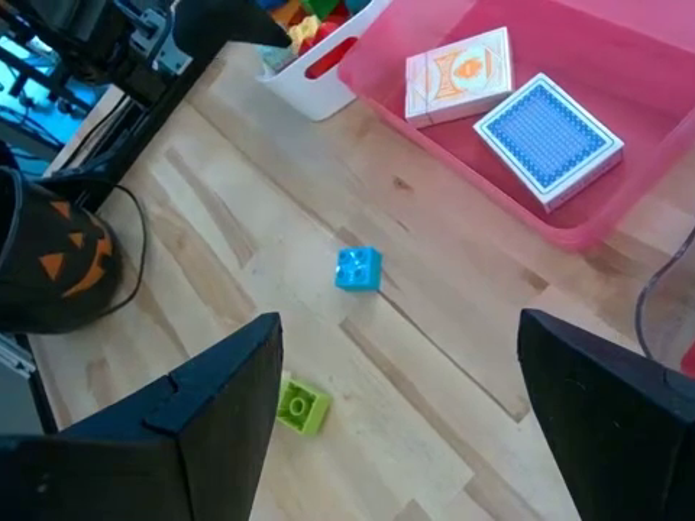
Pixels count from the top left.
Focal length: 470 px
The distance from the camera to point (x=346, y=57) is forty centimetres.
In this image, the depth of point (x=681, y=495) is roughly six centimetres.
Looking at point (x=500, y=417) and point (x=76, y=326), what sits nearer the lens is point (x=500, y=417).
